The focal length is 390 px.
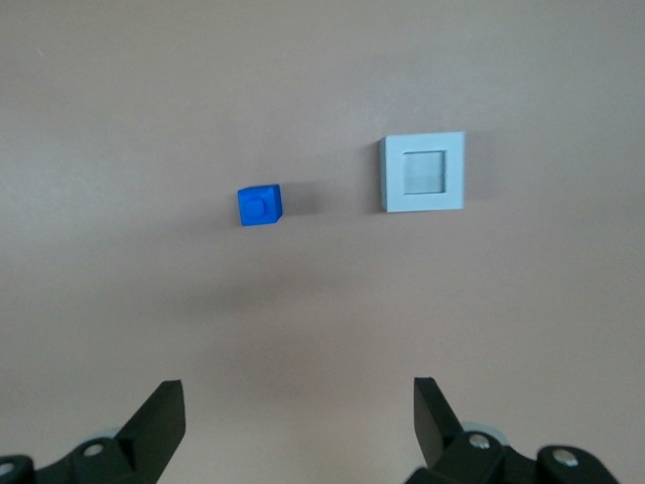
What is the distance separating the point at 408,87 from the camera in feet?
1.691

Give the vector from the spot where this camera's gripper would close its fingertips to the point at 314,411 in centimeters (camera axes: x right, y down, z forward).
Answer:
(-1.0, 21.6, 46.1)

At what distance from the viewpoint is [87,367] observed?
2.024 feet

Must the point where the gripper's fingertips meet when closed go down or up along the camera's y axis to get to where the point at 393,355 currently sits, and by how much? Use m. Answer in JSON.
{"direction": "down", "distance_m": 0.119}

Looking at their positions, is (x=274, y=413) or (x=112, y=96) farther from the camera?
(x=274, y=413)

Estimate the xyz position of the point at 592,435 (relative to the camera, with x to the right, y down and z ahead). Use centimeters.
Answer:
(41.7, 30.3, 60.4)

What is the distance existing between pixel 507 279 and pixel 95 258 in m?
0.611

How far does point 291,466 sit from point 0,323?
519 mm

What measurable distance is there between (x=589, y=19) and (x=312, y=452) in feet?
2.411

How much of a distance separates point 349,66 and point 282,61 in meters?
0.089

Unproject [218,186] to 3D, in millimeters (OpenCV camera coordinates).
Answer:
(-155, -80, 552)

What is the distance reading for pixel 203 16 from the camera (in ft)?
1.665

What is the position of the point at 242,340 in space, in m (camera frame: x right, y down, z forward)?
(-0.130, 0.150, 0.596)

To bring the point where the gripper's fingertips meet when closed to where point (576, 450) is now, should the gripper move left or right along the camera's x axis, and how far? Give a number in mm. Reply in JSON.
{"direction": "right", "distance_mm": 68}

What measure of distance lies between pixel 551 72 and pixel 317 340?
0.491m

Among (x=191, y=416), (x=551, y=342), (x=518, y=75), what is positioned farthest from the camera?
(x=191, y=416)

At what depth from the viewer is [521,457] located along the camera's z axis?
9.6 cm

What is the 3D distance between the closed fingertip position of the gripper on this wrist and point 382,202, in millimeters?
410

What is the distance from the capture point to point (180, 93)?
0.528 metres

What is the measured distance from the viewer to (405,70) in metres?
0.511

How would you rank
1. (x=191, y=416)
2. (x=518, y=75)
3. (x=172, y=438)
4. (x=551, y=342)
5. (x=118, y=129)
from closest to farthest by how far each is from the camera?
(x=172, y=438)
(x=518, y=75)
(x=118, y=129)
(x=551, y=342)
(x=191, y=416)

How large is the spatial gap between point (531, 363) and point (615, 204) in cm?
25.8

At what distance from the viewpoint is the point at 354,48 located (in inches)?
20.02

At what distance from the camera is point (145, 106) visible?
533 millimetres

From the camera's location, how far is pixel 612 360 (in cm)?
57.9

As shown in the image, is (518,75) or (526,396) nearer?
(518,75)

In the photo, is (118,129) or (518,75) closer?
(518,75)
